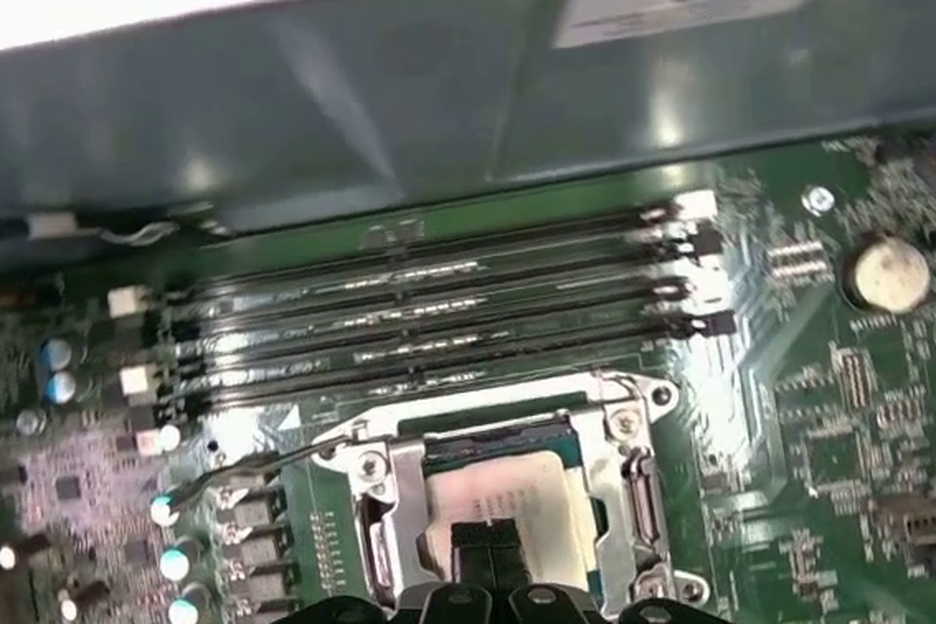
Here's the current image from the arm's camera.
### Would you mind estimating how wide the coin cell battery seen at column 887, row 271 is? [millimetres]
22

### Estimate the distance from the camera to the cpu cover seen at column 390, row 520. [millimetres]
174

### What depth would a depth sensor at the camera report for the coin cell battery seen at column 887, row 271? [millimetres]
175

